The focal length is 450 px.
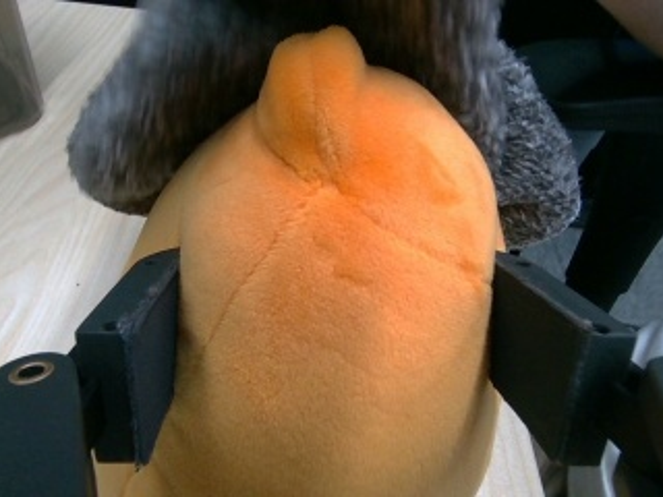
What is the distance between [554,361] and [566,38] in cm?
36.4

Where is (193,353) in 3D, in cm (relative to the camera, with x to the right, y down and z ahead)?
(-2.5, 1.9, 7.9)

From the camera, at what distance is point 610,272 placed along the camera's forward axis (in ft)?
1.515

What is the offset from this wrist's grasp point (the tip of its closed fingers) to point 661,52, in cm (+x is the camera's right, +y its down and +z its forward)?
(21.5, -13.5, 19.8)

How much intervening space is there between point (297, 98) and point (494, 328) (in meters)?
0.057

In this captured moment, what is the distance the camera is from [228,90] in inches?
3.56

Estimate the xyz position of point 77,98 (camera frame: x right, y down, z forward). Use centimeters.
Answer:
(-18.2, -10.8, 30.5)

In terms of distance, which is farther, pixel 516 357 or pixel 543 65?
pixel 543 65

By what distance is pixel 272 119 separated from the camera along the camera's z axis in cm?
7.8

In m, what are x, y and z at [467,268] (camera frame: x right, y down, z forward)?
(0.024, 0.004, 0.084)

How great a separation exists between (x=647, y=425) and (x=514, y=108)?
0.078 metres

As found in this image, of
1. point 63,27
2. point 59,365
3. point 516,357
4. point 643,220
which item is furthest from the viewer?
point 643,220

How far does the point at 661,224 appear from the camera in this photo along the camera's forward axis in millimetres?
425

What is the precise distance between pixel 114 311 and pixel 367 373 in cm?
4.1

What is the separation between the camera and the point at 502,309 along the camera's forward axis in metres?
0.088

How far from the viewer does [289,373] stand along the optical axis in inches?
2.92

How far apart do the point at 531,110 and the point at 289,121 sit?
0.072m

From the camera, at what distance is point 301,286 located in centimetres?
7.5

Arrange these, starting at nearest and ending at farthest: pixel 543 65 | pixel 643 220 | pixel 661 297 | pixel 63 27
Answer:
pixel 543 65 → pixel 63 27 → pixel 643 220 → pixel 661 297

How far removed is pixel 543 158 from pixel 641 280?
4.245ft

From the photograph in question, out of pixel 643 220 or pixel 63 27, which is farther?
pixel 643 220

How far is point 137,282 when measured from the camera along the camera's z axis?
2.98 inches

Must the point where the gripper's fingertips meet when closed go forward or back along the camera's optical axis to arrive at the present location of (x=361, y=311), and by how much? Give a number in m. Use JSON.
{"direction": "back", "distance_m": 0.038}

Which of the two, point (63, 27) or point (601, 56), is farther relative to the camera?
point (63, 27)

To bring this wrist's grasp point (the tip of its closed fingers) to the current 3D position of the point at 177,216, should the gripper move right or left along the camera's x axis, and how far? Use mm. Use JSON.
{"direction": "left", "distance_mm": 30}

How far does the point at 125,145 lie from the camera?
3.98 inches

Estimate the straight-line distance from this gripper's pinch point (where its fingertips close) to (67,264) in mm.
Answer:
162
